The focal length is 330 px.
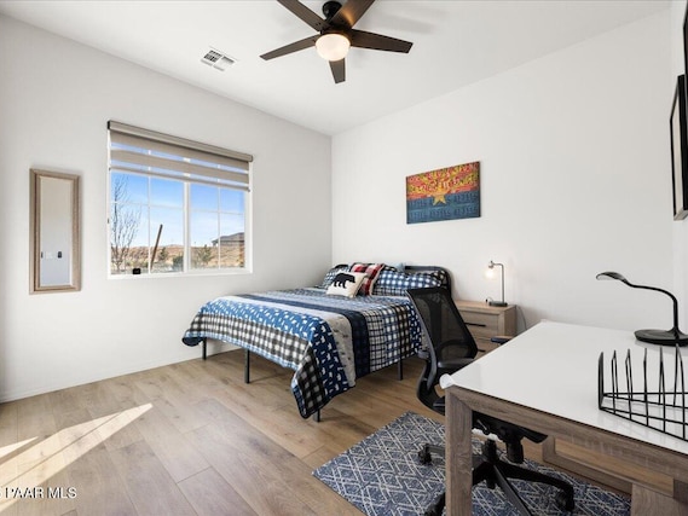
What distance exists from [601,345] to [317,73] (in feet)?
10.4

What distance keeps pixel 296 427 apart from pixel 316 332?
0.61 meters

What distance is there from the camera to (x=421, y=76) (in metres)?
3.32

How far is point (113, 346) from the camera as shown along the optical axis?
2951 mm

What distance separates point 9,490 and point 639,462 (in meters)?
2.47

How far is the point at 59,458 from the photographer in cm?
179

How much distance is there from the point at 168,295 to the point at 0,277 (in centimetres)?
120

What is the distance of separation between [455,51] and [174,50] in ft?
8.09

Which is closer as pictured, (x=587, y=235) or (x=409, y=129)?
(x=587, y=235)

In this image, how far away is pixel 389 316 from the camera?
2802mm

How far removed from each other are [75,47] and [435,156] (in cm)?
353

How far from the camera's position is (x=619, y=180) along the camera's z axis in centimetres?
265

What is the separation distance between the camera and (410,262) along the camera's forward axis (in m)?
4.00

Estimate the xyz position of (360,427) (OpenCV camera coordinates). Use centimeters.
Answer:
(11, 109, 213)

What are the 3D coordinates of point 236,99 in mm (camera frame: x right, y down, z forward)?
(-1238, -1822, 3785)

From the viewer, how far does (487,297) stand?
10.9ft

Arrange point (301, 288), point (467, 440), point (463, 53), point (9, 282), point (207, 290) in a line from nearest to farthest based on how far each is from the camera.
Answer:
1. point (467, 440)
2. point (9, 282)
3. point (463, 53)
4. point (207, 290)
5. point (301, 288)

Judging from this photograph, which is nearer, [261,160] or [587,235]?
[587,235]

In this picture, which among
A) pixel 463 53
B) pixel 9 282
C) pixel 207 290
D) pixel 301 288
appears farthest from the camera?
pixel 301 288

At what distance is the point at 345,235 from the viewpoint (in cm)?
477

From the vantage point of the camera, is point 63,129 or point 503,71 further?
point 503,71

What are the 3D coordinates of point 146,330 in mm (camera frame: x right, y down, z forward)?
(-1892, 696, 3156)

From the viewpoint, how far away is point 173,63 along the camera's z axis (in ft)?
10.1
